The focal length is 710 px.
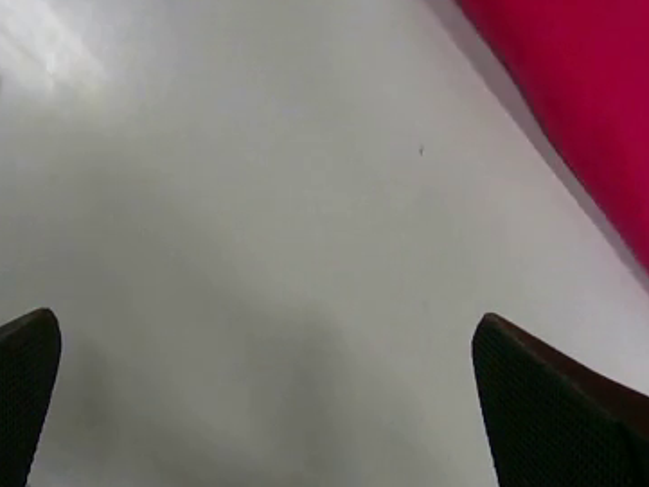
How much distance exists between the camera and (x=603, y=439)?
0.089 meters

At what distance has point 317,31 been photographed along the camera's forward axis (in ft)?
0.746

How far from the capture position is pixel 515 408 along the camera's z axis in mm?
124

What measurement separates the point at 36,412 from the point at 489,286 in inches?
6.79

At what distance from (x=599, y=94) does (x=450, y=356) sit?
0.106 metres

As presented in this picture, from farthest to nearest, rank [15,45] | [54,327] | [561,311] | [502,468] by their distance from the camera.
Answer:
[561,311] → [15,45] → [54,327] → [502,468]

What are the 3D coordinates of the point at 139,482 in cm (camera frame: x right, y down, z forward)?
(-5.9, 7.6, 22.2)

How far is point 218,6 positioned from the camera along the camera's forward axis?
21.5cm

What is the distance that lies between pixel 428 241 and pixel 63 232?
0.401 feet

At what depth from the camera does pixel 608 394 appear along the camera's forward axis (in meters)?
0.101

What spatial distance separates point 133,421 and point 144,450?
10 mm

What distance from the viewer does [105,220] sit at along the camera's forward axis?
21.0 centimetres

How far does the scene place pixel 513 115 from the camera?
25.8cm

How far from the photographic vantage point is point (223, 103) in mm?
219

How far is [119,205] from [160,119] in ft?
0.095

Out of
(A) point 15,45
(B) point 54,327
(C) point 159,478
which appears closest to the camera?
(B) point 54,327

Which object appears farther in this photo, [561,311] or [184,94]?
[561,311]

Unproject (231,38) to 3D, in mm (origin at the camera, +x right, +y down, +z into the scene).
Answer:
(-29, -64, 217)

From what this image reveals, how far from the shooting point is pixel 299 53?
0.741 ft

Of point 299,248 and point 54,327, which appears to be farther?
point 299,248

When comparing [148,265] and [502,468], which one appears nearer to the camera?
[502,468]

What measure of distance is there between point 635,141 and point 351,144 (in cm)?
10.6

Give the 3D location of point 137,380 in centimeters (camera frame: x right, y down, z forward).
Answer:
(-5.9, 4.3, 21.8)
